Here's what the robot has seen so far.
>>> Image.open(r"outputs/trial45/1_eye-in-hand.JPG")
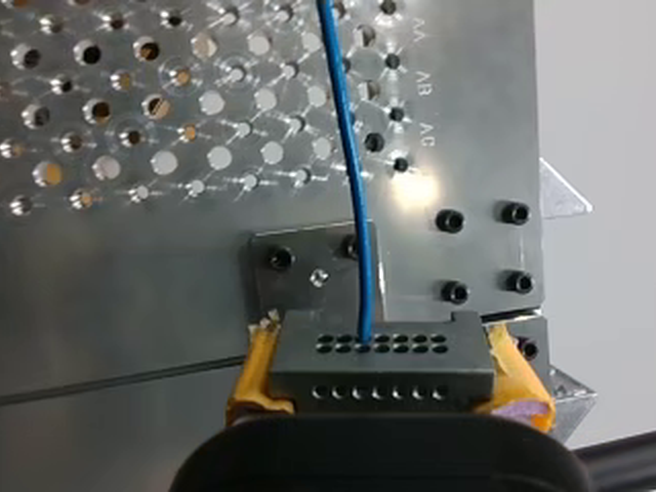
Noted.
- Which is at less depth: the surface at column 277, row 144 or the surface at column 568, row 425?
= surface at column 277, row 144
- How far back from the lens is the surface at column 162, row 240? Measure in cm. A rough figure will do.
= 24
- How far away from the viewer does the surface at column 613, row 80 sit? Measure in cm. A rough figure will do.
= 28
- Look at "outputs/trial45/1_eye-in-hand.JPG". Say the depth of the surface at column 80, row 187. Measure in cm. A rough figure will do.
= 23
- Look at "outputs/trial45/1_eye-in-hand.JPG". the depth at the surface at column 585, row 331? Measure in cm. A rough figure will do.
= 30
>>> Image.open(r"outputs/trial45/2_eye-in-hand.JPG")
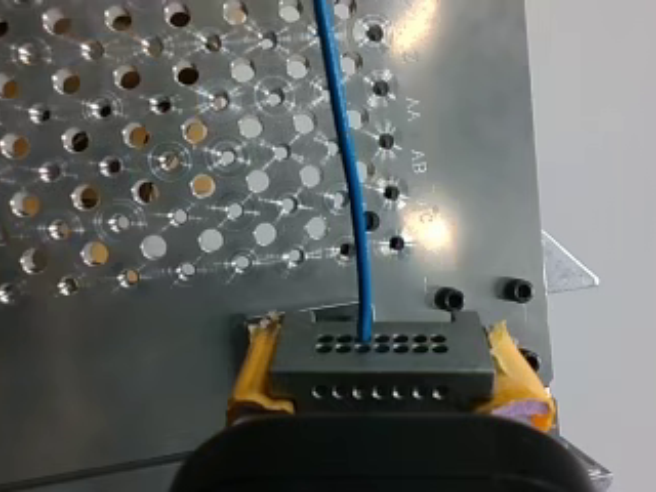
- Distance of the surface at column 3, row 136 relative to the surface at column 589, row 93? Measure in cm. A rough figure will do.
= 23
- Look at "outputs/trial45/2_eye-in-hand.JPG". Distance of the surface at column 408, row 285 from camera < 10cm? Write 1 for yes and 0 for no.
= 0
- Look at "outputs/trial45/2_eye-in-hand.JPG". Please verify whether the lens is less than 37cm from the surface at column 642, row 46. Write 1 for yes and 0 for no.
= 1
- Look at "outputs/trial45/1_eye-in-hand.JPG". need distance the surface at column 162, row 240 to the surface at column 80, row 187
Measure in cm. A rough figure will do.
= 3
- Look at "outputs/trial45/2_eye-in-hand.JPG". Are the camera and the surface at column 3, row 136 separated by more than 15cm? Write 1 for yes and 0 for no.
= 1
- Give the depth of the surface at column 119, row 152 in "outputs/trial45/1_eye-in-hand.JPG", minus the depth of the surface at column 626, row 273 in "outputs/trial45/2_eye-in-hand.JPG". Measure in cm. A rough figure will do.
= -4
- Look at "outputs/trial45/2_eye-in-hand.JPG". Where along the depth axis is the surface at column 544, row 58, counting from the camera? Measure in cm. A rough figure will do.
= 26
